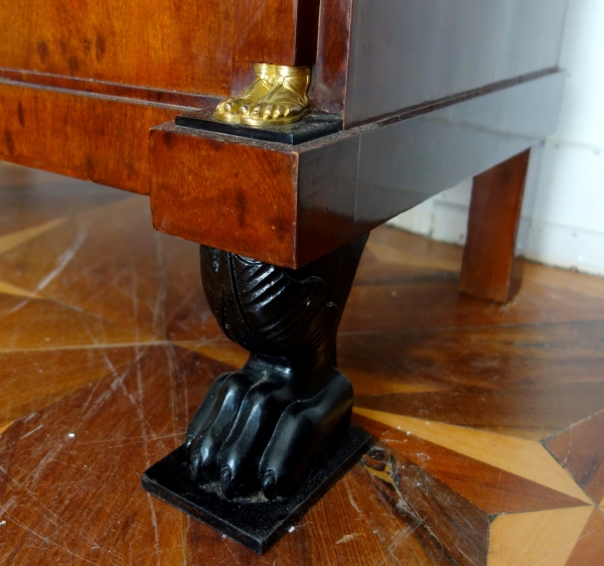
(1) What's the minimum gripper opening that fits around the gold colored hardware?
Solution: ~3.6cm
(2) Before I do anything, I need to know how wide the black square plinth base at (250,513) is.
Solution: ~8.1cm
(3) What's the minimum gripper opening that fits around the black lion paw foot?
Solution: ~8.3cm
